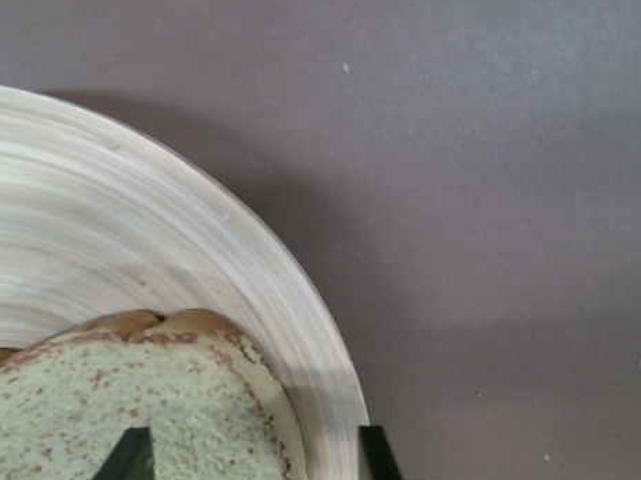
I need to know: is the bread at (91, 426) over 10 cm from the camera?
yes
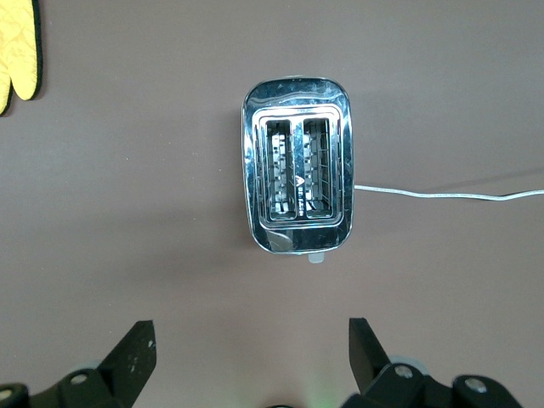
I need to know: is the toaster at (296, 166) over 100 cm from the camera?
no
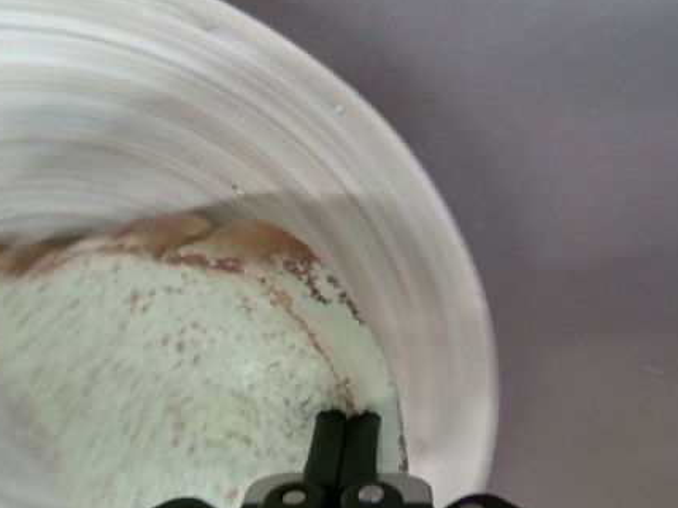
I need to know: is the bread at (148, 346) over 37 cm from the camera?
no
